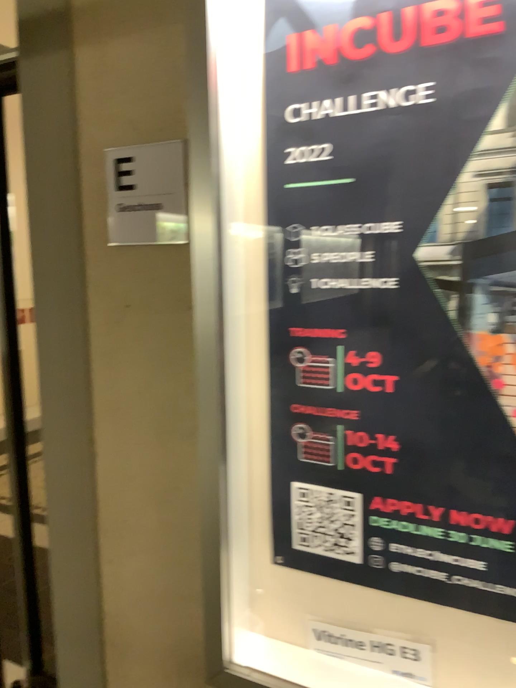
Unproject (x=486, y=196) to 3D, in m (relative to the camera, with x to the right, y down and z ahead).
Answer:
(0.36, -0.22, 0.92)

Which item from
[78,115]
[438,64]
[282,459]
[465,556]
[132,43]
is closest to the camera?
[438,64]

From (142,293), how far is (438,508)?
76 centimetres

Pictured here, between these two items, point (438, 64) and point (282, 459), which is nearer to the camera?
point (438, 64)

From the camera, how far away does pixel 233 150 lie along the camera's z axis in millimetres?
1089

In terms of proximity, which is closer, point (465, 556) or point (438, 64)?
point (438, 64)

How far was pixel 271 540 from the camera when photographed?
118 cm

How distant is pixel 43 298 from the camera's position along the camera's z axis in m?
1.42

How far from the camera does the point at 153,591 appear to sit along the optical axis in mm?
1404

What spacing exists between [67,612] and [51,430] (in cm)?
49

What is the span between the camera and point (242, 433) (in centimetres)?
119

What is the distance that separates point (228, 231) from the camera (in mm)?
1047

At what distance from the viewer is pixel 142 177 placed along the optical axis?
4.14 ft

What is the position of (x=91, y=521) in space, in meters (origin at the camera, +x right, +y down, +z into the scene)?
(-0.42, 0.47, 1.48)

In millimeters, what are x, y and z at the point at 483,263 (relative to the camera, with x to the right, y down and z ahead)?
(366, -118, 933)

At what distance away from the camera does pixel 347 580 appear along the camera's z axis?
1122mm

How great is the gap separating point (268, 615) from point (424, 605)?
34cm

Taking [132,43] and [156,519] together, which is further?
[156,519]

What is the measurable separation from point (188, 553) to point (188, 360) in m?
0.46

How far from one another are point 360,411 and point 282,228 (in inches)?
14.6

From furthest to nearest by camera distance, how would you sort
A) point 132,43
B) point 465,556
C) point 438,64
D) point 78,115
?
1. point 78,115
2. point 132,43
3. point 465,556
4. point 438,64

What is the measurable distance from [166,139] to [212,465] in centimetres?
68

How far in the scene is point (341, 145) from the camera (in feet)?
3.37
